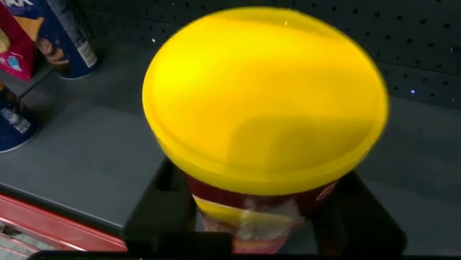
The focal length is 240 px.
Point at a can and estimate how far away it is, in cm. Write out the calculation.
Location: (45, 17)
Endpoints: (36, 43), (73, 14)
Size in pixels = √((73 − 36)² + (43 − 14)²) = 47 px
Actual size ≈ 6.3 cm
Distance from the camera = focal length × actual size / size in pixels = 240 × 6.3 / 47 = 32.2 cm
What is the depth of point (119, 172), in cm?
27.5
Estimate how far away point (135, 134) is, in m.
0.310
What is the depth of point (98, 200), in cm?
25.3
